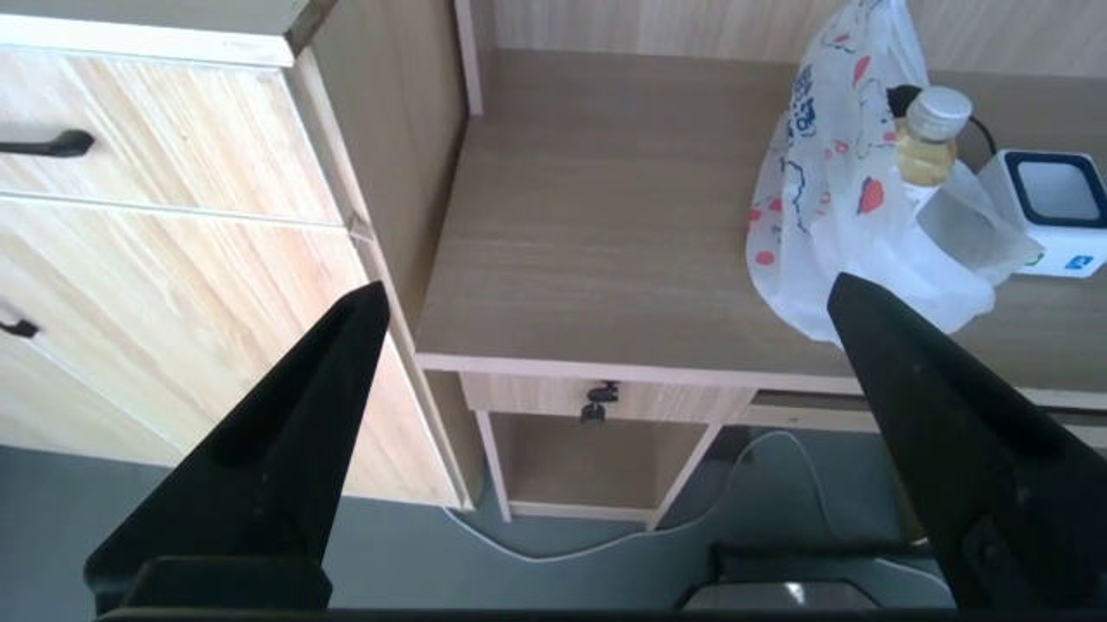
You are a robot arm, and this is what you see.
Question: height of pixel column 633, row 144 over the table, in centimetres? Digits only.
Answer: 0.0

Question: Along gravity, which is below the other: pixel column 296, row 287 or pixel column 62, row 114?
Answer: pixel column 296, row 287

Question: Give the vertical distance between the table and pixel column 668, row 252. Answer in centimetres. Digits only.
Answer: 0.0

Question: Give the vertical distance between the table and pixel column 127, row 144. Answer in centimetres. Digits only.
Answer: 16.5

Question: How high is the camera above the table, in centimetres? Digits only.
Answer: 41.1

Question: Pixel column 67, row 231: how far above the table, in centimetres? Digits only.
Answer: 6.9

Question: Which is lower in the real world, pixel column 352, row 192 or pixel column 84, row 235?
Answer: pixel column 84, row 235

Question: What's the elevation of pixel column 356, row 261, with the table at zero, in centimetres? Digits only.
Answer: 6.9

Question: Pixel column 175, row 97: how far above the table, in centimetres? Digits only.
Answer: 20.6

